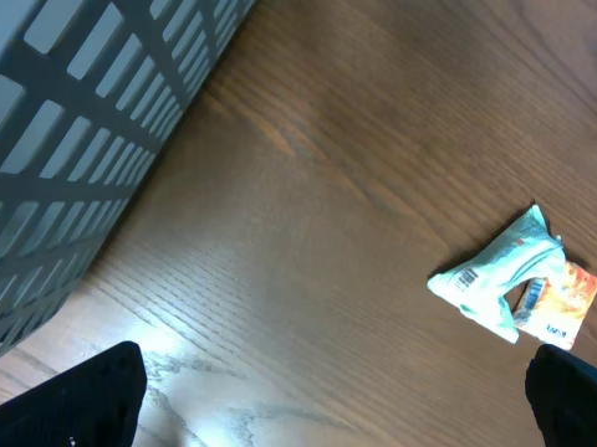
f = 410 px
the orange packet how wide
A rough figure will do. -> The width across the orange packet works out to 0.05 m.
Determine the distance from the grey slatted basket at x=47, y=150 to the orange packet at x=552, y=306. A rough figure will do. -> The grey slatted basket at x=47, y=150 and the orange packet at x=552, y=306 sit about 0.38 m from each other.
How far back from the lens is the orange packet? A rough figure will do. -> The depth of the orange packet is 0.36 m.
